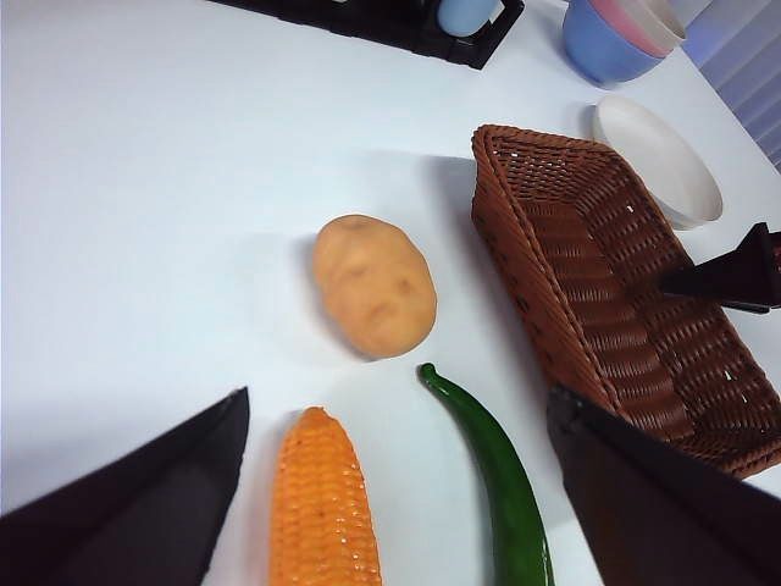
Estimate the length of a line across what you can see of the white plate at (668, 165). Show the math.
Physical size ~ 19.8 cm
Edges: (603, 98), (711, 220)
Size in the image = sqrt((711 - 603)**2 + (220 - 98)**2) = 163 px
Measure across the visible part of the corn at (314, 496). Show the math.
Physical size ~ 4.1 cm
Edges: (272, 496), (365, 496)
Size in the image = 365 - 272 = 93 px
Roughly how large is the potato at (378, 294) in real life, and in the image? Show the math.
Physical size ~ 8.6 cm
Edges: (351, 215), (399, 353)
Size in the image = sqrt((399 - 351)**2 + (353 - 215)**2) = 146 px
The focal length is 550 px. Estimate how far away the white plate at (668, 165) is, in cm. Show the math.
Distance from the camera = focal length * physical size / size in the image = 550 * 19.8 / 163 = 66.8 cm
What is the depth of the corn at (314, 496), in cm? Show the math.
Distance from the camera = focal length * physical size / size in the image = 550 * 4.1 / 93 = 24.2 cm
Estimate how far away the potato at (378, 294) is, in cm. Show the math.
Distance from the camera = focal length * physical size / size in the image = 550 * 8.6 / 146 = 32.4 cm
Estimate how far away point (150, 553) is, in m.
0.088
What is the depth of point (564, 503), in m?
0.351
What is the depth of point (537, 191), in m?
0.487
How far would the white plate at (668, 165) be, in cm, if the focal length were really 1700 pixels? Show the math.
Distance from the camera = focal length * physical size / size in the image = 1700 * 19.8 / 163 = 206.5 cm
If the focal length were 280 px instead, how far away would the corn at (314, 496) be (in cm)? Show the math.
Distance from the camera = focal length * physical size / size in the image = 280 * 4.1 / 93 = 12.3 cm
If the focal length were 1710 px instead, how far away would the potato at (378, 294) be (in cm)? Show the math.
Distance from the camera = focal length * physical size / size in the image = 1710 * 8.6 / 146 = 100.7 cm
